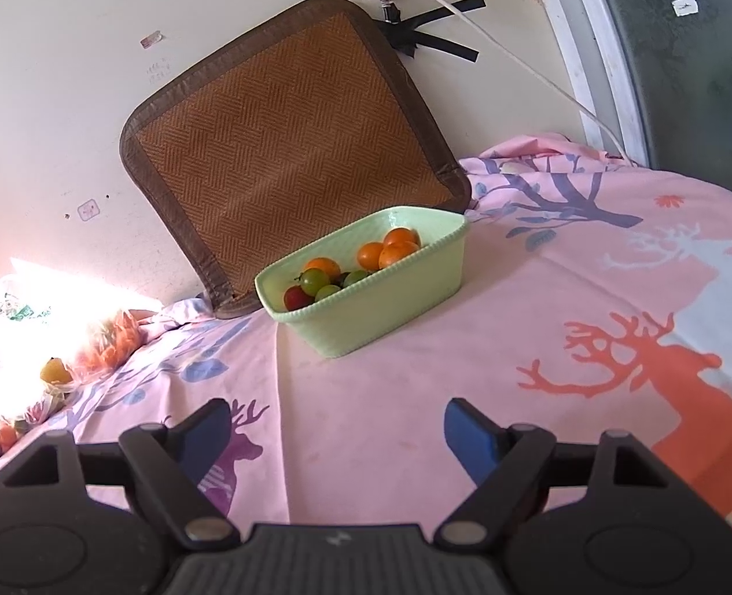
Input: Is the spot at pixel <280, 346> or the spot at pixel <425, 182> the nearer one?
Output: Of the spot at pixel <280, 346> and the spot at pixel <425, 182>, nearest the camera position is the spot at pixel <280, 346>.
Input: Guess how far the spot at pixel <426, 399> is from the lens. [m]
Output: The camera is separated from the spot at pixel <426, 399> by 0.248 m.
Input: Looking at this photo, what's the depth of the spot at pixel <492, 311>? [m]
Output: From the viewpoint of this photo, the spot at pixel <492, 311> is 0.299 m away.
Input: Need depth of the spot at pixel <268, 255> from the camera. [m]
Output: The depth of the spot at pixel <268, 255> is 0.571 m.
Input: Estimate the distance that separates the spot at pixel <425, 182> and the spot at pixel <492, 311>. [m]
Output: The Euclidean distance from the spot at pixel <425, 182> to the spot at pixel <492, 311> measures 0.309 m.
